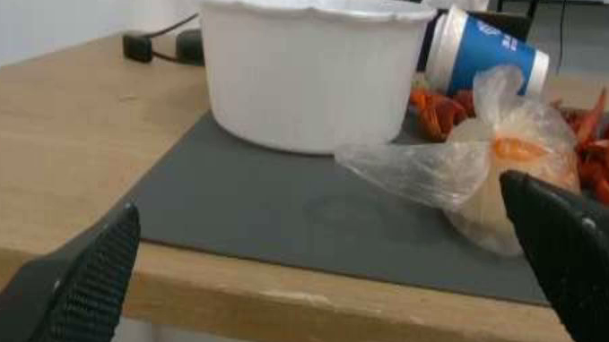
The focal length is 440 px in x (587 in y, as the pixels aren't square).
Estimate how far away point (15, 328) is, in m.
0.076
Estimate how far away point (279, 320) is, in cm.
22.1
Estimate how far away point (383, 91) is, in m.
0.360
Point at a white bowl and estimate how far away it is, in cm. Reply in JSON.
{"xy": [308, 66], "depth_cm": 33.5}
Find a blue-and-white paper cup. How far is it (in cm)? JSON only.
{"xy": [482, 53], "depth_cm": 49.7}
